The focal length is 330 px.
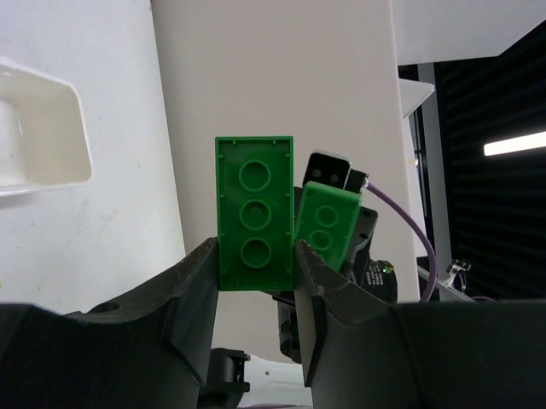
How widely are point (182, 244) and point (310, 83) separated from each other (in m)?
0.471

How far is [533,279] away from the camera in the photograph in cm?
307.4

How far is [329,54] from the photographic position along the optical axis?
76.6 centimetres

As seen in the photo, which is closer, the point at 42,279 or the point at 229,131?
the point at 42,279

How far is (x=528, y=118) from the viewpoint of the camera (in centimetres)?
273.7

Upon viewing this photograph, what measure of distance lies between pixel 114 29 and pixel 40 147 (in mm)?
325

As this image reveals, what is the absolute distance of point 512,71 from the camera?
2.845 m

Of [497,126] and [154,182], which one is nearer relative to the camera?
[154,182]

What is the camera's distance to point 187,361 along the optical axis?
89 millimetres

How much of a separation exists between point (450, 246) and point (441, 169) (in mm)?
947

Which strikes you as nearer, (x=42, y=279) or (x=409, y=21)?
(x=42, y=279)

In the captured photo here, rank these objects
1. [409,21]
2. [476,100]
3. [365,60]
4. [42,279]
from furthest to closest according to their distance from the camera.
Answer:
1. [476,100]
2. [409,21]
3. [365,60]
4. [42,279]

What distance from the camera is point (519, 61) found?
2.752 m

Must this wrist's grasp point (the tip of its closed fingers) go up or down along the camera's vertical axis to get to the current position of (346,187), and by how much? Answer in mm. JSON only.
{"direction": "up", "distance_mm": 39}

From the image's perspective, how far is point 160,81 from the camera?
2.407 ft

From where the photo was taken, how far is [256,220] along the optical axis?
5.53 inches

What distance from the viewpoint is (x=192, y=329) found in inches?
3.69

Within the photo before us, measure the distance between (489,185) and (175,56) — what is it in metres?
3.545

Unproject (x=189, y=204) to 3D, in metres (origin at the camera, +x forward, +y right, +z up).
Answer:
(0.802, -0.204, 0.010)

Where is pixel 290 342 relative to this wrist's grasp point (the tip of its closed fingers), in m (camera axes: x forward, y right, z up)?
(0.232, 0.024, -0.137)

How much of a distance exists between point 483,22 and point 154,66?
3.370ft

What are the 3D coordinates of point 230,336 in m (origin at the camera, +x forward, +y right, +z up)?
(0.833, -0.110, -0.318)

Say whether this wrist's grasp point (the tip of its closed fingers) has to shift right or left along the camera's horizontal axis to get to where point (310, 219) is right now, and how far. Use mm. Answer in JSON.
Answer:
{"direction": "right", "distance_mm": 27}

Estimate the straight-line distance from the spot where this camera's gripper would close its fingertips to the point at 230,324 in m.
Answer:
0.740

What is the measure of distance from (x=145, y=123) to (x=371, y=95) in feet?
1.653

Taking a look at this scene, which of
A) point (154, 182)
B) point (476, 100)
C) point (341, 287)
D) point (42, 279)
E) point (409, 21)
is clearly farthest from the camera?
point (476, 100)

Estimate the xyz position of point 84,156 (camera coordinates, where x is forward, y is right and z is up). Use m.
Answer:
(0.329, -0.189, 0.053)
